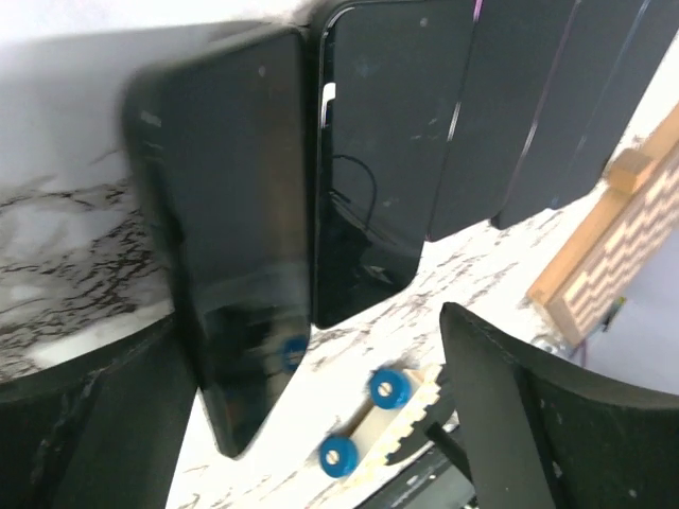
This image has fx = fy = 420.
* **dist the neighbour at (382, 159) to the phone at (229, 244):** 76 millimeters.
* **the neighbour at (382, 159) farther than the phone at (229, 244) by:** 44 millimeters.
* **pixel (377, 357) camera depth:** 283 millimeters.
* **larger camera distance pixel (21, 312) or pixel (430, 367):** Pixel (430, 367).
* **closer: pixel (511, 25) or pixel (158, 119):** Pixel (158, 119).
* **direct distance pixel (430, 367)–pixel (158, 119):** 253 millimeters.
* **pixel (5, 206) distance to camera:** 105 millimeters.
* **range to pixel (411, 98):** 158 millimeters.
